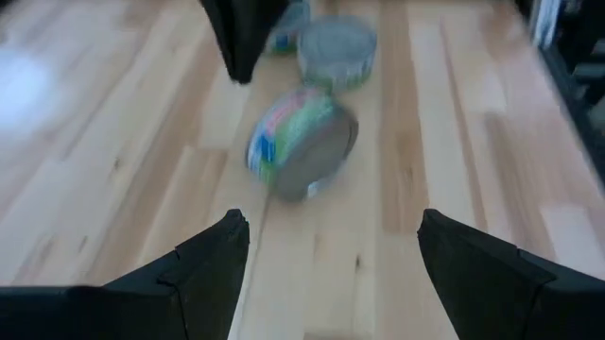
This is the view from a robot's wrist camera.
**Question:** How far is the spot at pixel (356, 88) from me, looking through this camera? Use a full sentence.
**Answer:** The picture puts the spot at pixel (356, 88) at a depth of 33.3 cm.

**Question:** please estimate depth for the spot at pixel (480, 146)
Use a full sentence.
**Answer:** Measured from the camera, the spot at pixel (480, 146) is 28.4 cm away.

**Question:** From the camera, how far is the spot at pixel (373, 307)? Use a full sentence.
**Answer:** The scene depth at the spot at pixel (373, 307) is 21.0 cm.

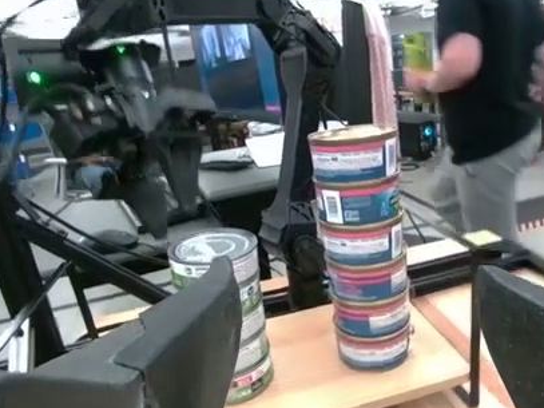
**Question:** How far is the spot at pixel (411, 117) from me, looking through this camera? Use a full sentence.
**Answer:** The picture puts the spot at pixel (411, 117) at a depth of 540.3 cm.

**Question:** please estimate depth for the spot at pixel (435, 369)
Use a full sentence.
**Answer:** Measured from the camera, the spot at pixel (435, 369) is 43.0 cm away.

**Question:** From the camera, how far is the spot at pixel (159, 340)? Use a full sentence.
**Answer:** The scene depth at the spot at pixel (159, 340) is 6.9 cm.

